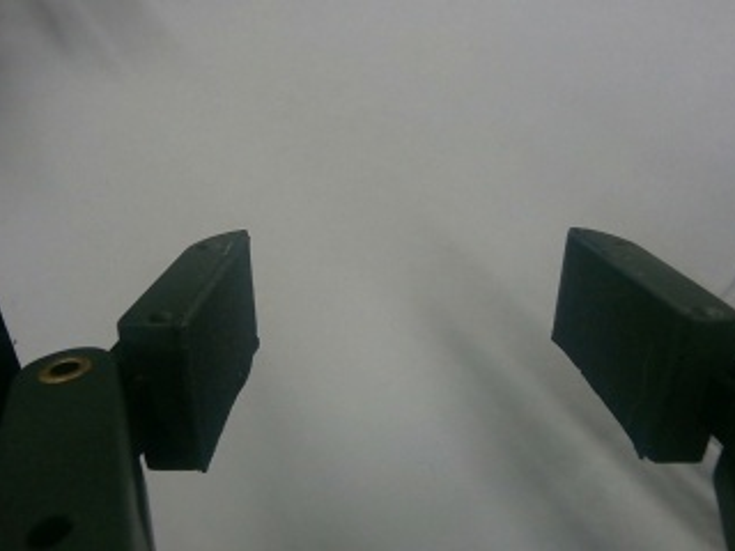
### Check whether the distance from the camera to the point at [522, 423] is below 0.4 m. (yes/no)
Yes

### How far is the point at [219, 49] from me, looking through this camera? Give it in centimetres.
Approx. 26.2 cm

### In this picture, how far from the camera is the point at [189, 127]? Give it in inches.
Approx. 9.5 in

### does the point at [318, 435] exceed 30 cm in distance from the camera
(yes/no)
No

